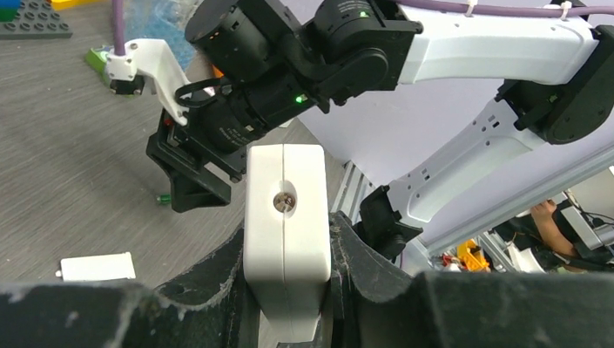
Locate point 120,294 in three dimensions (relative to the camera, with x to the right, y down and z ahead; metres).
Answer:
(-0.017, 0.011, 0.034)

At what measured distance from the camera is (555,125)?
0.39m

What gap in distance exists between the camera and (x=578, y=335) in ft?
0.10

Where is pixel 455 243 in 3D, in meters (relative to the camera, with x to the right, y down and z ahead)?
(0.352, 0.166, 0.897)

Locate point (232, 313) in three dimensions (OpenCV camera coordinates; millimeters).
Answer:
(-14, 27, 73)

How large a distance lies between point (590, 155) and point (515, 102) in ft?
1.54

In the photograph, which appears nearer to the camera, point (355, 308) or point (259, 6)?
point (355, 308)

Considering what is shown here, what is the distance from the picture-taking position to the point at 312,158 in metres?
0.09

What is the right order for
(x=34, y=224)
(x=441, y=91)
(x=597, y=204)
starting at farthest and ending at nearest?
(x=597, y=204) > (x=441, y=91) > (x=34, y=224)

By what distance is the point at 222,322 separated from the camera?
0.06 metres

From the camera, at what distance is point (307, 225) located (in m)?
0.09

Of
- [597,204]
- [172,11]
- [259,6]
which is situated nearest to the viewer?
[259,6]

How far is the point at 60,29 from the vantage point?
0.45 metres

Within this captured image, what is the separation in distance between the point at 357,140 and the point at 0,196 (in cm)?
66.9

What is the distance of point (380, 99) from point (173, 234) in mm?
540

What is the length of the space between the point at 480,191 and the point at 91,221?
766 mm

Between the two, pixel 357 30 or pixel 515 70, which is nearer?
pixel 357 30

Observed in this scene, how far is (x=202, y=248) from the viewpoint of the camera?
43.3 cm

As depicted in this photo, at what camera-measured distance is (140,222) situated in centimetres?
39.3

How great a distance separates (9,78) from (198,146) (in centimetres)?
21.9

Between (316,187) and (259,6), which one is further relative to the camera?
(259,6)

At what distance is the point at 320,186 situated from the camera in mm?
90

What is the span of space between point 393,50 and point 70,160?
32.6cm
